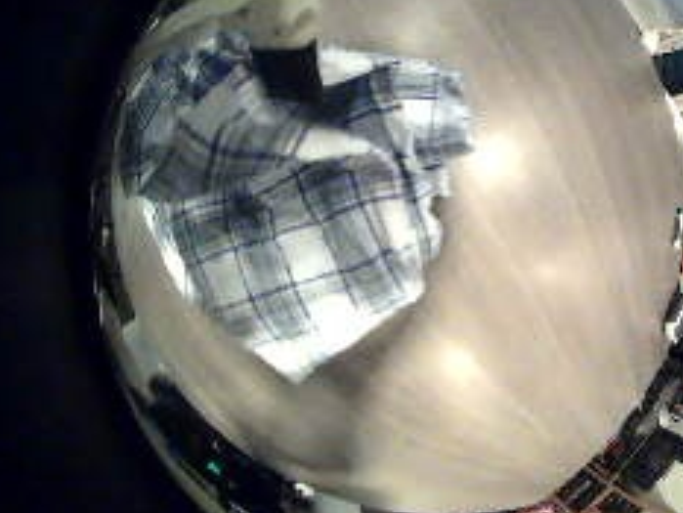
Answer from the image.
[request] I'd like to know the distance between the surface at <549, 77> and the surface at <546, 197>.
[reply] It comes to 6.8 inches.
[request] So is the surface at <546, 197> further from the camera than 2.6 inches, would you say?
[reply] yep
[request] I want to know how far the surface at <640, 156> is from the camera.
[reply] Looks like 4.0 inches.
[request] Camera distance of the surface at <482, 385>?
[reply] 8.3 inches from the camera.
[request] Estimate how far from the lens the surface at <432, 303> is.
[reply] It's 7.9 inches away.
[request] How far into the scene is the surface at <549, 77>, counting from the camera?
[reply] The camera is 5.2 inches from the surface at <549, 77>.
